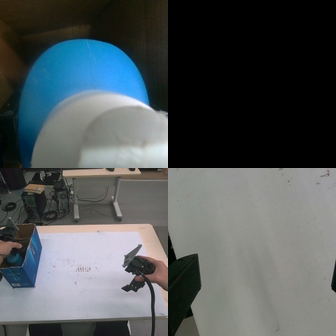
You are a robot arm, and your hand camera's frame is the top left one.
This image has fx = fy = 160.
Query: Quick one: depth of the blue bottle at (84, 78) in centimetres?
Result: 8 centimetres
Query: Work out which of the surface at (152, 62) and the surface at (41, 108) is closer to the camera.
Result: the surface at (41, 108)
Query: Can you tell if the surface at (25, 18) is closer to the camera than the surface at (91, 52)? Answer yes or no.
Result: no
